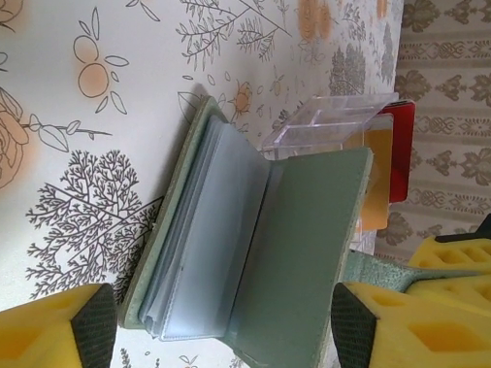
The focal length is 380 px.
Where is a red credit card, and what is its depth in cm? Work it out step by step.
Position in the image: (399, 147)
Opposite edges: (391, 202), (399, 102)
Apparent span = √((399 - 391)² + (202 - 102)²) = 100 px
True span ≈ 8.0 cm
Distance = focal length · true span / apparent span = 380 · 8.0 / 100 = 30.4 cm
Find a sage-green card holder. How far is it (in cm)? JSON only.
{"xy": [292, 258], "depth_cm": 16.7}
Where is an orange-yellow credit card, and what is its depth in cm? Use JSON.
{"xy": [376, 185], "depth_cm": 27.9}
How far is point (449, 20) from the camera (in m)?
0.704
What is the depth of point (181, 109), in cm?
16.9
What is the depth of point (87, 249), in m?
0.132
